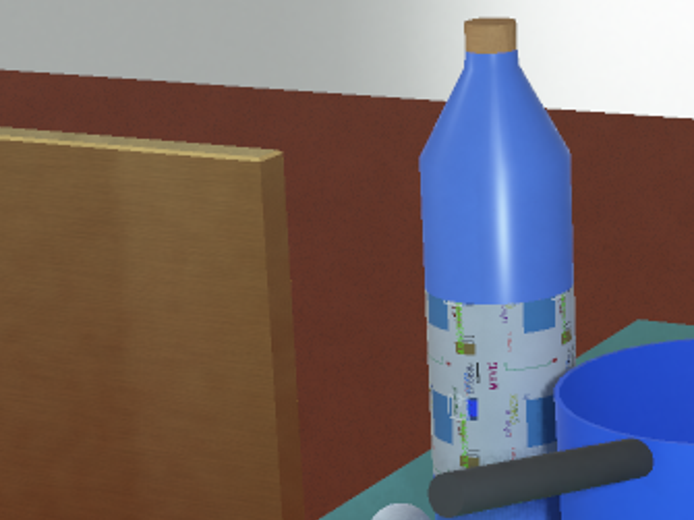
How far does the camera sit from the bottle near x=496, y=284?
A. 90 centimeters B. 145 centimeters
B.
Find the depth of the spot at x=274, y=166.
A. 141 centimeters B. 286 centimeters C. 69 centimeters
B.
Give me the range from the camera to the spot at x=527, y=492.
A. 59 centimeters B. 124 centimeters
B.
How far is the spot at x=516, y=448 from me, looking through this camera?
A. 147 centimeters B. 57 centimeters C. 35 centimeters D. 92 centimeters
A.
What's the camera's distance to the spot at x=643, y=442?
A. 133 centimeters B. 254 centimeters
A.
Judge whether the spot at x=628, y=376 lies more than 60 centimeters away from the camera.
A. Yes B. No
A.
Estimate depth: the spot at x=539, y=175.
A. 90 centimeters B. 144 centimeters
B.
